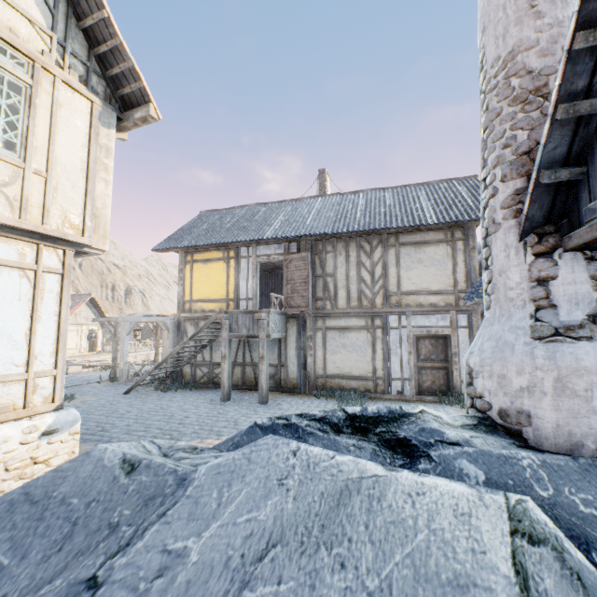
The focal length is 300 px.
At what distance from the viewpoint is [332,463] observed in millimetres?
1930

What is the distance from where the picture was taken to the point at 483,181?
3387mm

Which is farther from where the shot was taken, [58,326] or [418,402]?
[418,402]

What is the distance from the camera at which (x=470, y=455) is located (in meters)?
2.39

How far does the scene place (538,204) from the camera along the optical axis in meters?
2.65

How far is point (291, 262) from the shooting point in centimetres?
1155

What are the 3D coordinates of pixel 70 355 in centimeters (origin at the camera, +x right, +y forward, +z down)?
(-2162, 2830, 544)

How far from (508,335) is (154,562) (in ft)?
10.3

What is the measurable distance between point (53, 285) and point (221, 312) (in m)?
5.33

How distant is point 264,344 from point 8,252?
21.3 feet

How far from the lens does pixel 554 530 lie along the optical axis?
5.51 feet

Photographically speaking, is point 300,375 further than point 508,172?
Yes

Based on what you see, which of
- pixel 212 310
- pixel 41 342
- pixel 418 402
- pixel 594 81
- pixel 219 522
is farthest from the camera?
pixel 212 310

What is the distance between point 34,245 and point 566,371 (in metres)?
7.30

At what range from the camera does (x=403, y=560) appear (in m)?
1.50

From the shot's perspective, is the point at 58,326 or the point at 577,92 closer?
the point at 577,92

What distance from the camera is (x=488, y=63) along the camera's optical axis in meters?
3.36

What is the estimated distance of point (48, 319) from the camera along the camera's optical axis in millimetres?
5211

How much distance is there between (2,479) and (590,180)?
775 centimetres

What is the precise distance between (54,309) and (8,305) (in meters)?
0.64

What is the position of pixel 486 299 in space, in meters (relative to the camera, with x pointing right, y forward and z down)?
(2.06, 3.27, 0.02)

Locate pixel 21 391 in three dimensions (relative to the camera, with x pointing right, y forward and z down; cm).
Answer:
(-447, 483, 150)

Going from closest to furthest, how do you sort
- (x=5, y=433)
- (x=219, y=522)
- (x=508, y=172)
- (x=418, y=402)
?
(x=219, y=522) < (x=508, y=172) < (x=5, y=433) < (x=418, y=402)
